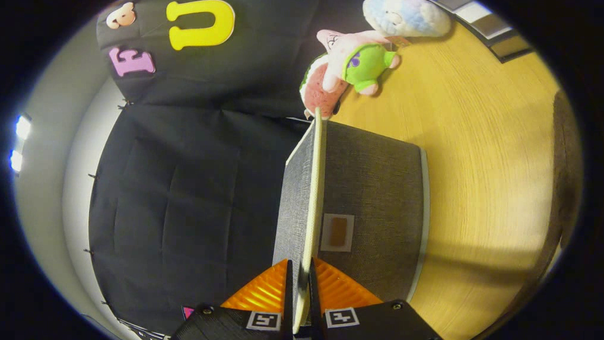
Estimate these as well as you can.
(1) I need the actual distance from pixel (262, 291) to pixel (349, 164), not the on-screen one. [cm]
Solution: 15.0
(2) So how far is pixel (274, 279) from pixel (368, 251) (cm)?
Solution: 10.8
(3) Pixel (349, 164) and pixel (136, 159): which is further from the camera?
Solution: pixel (136, 159)
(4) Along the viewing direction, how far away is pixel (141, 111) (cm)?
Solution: 100.6
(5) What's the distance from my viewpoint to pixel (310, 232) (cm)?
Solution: 14.0
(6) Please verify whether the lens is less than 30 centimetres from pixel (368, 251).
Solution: Yes.
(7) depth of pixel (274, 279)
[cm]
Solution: 10.3
